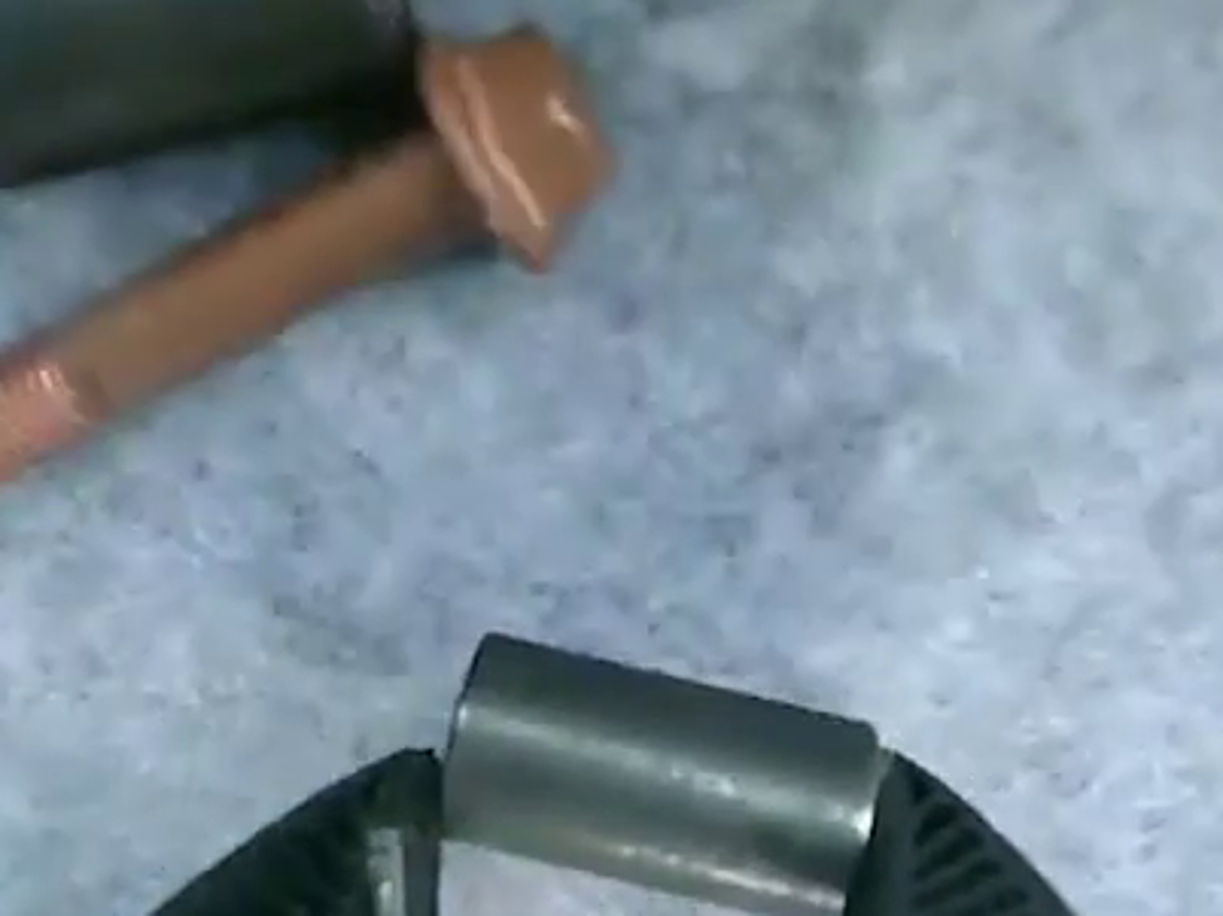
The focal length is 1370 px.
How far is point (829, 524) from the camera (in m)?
0.129
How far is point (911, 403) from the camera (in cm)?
12.4
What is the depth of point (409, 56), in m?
0.104
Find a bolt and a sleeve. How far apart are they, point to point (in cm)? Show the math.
Bolt: pixel (208, 302), depth ≈ 11.1 cm
Sleeve: pixel (661, 780), depth ≈ 11.0 cm
Offset in the image plane ≈ 5.3 cm
Depth offset = 11.1 − 11.0 = 0.1 cm
Distance = √(offset in the image plane² + depth offset²) = √(5.3² + 0.1²) = 5.3 cm
